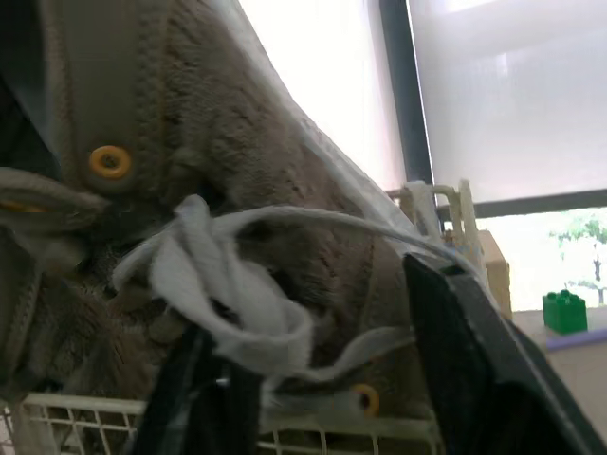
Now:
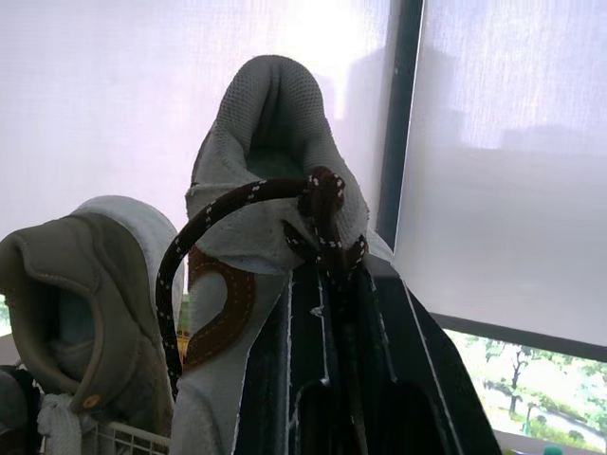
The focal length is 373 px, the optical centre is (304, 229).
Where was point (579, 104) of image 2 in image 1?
out of view
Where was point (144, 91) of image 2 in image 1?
hidden
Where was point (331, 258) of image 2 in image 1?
moved
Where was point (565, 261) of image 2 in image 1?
out of view
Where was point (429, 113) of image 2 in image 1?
out of view
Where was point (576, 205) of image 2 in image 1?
out of view
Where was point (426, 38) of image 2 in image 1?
out of view
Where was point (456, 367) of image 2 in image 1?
on the gripper
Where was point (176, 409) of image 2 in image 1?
on the gripper
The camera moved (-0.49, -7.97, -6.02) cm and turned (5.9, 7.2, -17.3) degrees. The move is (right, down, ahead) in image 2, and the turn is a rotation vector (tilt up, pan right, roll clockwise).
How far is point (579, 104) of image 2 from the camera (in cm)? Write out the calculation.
Same point in image 1: out of view, so can't triangulate
Depth by eye ≈ 58.5 cm
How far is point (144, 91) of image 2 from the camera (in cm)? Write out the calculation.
Same point in image 1: hidden, so can't triangulate
Depth by eye ≈ 78.0 cm
